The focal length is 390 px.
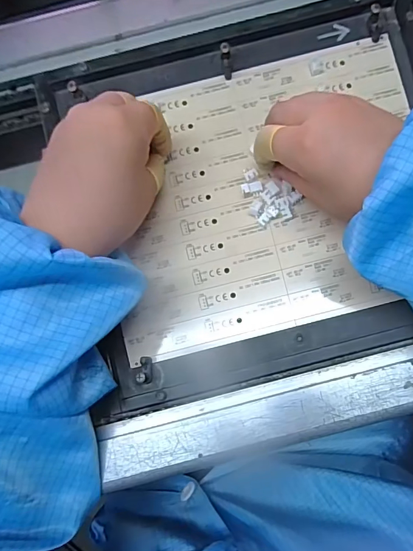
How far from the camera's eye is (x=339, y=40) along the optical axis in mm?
341

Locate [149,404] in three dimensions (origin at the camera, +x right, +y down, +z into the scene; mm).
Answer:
(-40, 98, 290)

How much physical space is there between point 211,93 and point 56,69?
4.84 inches

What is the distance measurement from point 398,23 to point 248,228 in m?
0.20

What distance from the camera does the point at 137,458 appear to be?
281 millimetres

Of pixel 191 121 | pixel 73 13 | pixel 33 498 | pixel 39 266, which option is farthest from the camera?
pixel 73 13

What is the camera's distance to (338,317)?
0.962 feet

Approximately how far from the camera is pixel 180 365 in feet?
0.99

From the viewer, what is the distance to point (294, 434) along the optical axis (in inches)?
10.51

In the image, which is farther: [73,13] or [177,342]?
[73,13]

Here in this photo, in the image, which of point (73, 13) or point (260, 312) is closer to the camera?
point (260, 312)

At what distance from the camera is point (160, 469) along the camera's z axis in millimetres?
278

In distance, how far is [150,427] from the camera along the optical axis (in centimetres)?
28.8

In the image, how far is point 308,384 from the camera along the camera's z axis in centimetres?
27.7

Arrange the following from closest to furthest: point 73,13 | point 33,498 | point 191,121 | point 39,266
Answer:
1. point 39,266
2. point 33,498
3. point 191,121
4. point 73,13

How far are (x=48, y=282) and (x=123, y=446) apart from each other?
132 millimetres

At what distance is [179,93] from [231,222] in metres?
0.12

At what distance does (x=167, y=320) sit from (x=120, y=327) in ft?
0.12

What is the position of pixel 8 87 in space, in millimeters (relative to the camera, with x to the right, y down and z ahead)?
(-156, -147, 379)

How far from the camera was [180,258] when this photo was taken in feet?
1.05

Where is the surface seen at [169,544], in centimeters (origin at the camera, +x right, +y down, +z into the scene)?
(-2.7, 19.9, 26.9)

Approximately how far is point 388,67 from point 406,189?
181 mm

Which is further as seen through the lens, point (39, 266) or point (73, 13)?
point (73, 13)
